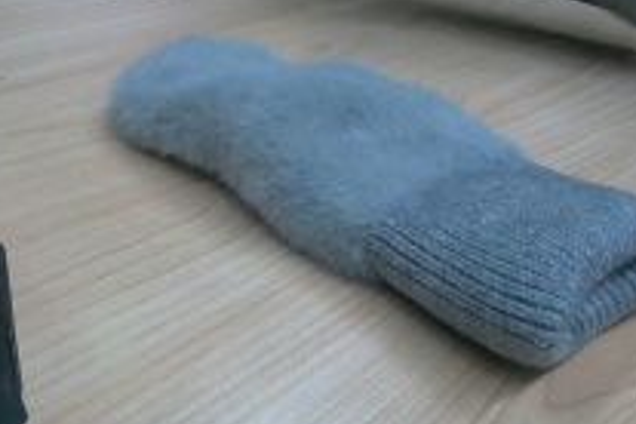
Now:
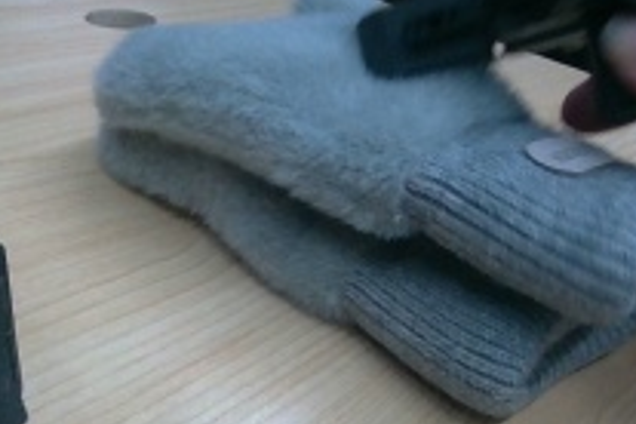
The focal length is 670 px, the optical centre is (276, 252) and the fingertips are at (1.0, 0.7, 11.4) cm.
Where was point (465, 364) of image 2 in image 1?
[501, 310]
